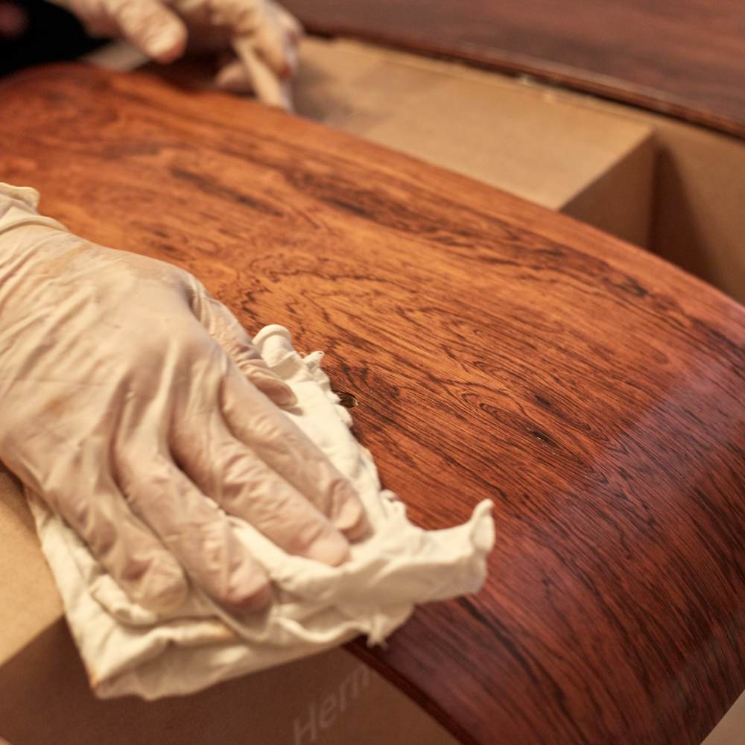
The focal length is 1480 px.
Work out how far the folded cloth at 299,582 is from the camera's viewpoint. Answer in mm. ~645mm
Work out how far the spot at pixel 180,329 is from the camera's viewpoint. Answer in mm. ~713mm
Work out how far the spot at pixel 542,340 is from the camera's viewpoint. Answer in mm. ~842mm
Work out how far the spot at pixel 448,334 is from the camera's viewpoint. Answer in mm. ~842mm
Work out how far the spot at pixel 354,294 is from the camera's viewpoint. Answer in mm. ~877mm
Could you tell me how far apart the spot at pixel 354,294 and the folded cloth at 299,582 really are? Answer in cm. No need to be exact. ~27cm
